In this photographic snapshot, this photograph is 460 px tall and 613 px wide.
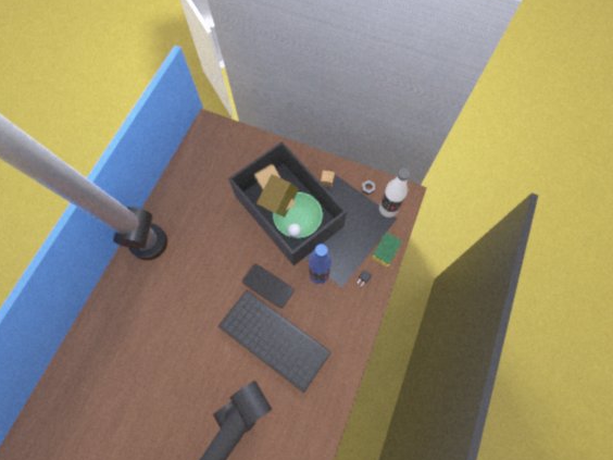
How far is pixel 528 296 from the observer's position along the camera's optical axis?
6.808 feet

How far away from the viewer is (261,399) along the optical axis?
86.4 cm

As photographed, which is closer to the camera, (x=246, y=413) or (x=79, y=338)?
(x=246, y=413)

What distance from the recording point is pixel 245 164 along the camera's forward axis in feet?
4.555

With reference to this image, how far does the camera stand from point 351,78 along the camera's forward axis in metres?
1.363

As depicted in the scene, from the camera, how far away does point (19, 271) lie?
83.93 inches

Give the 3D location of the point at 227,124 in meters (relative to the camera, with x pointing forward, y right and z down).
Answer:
(1.444, -0.269, -0.361)

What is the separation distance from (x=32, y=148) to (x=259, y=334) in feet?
2.299

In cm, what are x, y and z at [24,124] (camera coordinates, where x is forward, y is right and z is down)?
(244.3, -162.7, -60.8)

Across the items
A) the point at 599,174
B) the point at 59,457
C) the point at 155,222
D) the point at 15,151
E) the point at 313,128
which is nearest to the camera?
the point at 15,151

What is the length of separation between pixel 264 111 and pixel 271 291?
839 mm

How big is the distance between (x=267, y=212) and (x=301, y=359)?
45.5 centimetres

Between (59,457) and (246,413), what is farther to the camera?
(59,457)

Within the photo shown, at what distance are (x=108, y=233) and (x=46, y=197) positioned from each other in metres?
1.364

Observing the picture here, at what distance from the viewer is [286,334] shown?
3.862 feet

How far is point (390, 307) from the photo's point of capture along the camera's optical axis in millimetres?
2059

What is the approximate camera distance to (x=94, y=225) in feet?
3.733
